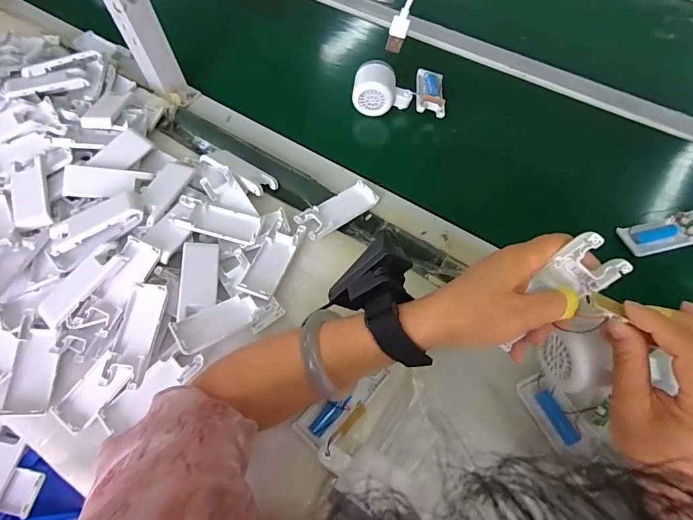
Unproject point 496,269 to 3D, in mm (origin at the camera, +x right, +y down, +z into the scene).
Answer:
(103, 7, 281)

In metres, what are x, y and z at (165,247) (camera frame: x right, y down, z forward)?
(-0.202, -0.014, 0.457)

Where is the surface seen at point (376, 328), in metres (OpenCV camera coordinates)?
(0.021, 0.049, 0.294)

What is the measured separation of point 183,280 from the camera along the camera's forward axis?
1.460 ft

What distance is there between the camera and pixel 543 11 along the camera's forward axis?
2.321 feet

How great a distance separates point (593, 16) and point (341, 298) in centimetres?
70.5

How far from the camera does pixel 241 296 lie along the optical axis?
0.44 metres

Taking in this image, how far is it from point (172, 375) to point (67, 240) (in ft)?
0.64

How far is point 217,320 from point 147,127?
1.042 ft

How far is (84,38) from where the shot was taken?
0.69 meters

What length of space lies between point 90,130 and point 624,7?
85.1 cm

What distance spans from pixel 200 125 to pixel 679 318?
1.920 ft

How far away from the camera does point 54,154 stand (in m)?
0.53

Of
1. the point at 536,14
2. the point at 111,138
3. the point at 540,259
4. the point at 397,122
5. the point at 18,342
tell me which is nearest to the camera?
the point at 540,259

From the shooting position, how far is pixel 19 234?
0.47m

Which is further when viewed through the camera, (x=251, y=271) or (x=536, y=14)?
(x=536, y=14)

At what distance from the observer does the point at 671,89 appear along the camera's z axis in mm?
688

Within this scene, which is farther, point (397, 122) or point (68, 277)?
point (397, 122)

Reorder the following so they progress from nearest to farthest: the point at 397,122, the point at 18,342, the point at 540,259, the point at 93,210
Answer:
the point at 540,259
the point at 18,342
the point at 93,210
the point at 397,122

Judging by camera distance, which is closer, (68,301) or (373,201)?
(68,301)

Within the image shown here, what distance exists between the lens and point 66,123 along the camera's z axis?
53.5 cm

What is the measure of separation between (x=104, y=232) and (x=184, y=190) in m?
0.10

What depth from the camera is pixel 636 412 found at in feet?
0.86
